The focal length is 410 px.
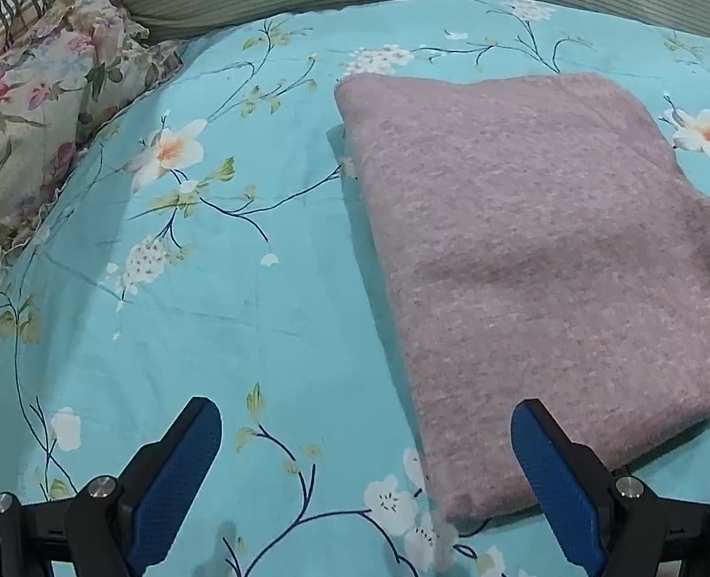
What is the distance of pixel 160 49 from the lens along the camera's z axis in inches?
18.89

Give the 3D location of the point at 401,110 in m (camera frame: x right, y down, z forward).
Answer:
(0.030, -0.117, 0.249)

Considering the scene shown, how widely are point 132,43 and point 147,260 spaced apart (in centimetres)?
38.4

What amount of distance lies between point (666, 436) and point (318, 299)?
0.204 metres

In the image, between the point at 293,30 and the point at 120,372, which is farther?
the point at 293,30

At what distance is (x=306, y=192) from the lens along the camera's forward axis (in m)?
0.298

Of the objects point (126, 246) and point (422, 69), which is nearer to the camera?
point (126, 246)

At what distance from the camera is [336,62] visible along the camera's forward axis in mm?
391

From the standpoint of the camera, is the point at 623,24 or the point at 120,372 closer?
the point at 120,372

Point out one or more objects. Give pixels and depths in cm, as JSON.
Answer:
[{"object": "teal floral sheet", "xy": [215, 310], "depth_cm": 24.6}]

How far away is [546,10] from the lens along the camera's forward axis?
1.332 feet

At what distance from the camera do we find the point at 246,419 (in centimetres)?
20.1

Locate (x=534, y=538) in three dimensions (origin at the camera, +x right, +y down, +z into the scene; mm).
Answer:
(79, 110, 141)

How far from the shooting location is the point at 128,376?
225 mm

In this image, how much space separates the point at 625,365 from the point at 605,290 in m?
0.041

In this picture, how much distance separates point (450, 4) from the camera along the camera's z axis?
0.420 m

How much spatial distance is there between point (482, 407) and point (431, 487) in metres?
0.044

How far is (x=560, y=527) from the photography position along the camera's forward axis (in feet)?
0.238
